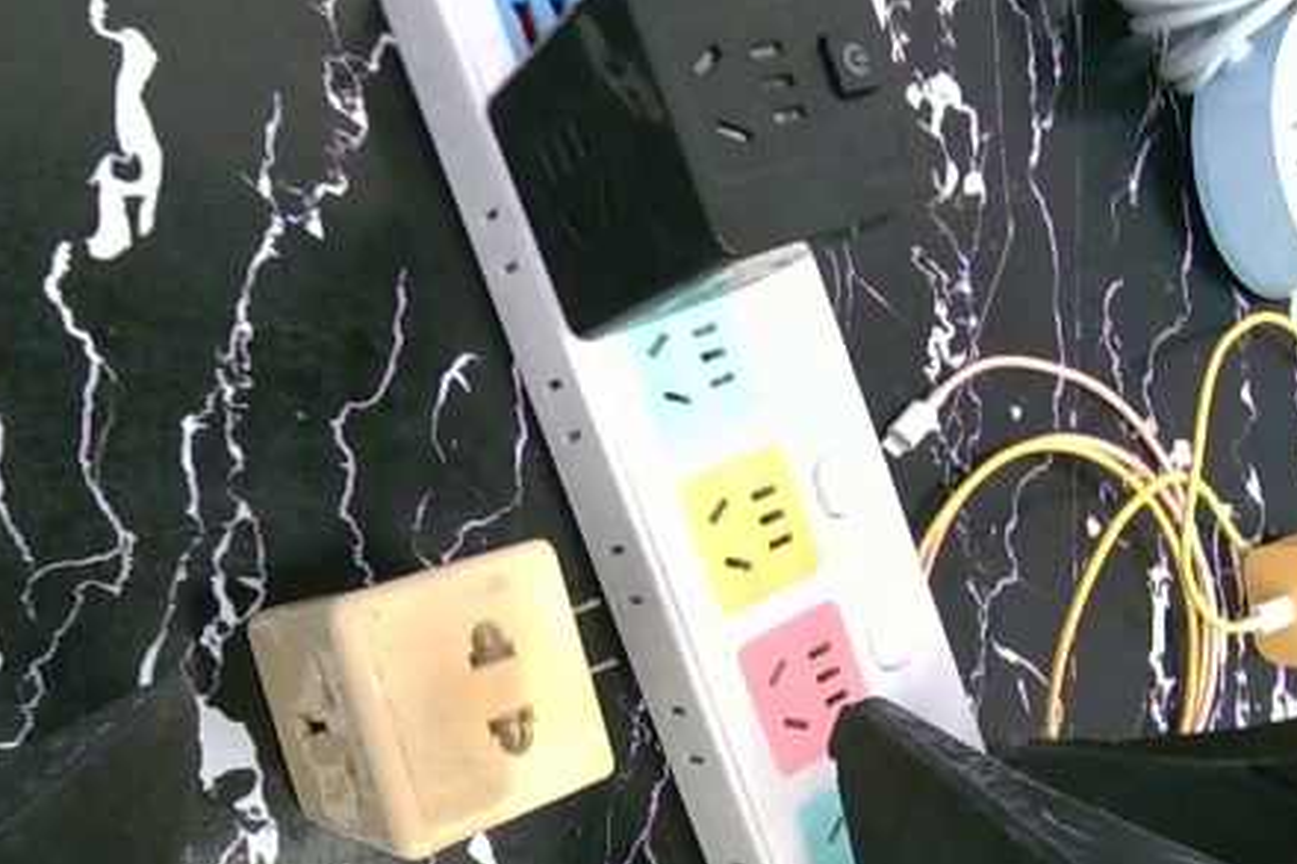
In a horizontally mirrored copy of this shot, the beige adapter at pixel (x=431, y=697) sits on which side of the black cube adapter at pixel (x=714, y=116), right or left? Answer: Right.
Would a rightward swipe starting at the black cube adapter at pixel (x=714, y=116), as seen by the camera, head toward the beige adapter at pixel (x=431, y=697)? Answer: No.
With y growing downward, would a filter keeping objects whose y is smaller than the y of the white power strip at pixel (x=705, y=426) keep the black cube adapter at pixel (x=714, y=116)? Answer: Yes.
If fog creeps into the image from the bottom edge, which of the white power strip or the beige adapter at pixel (x=431, y=697) is swallowed first? Answer: The beige adapter.
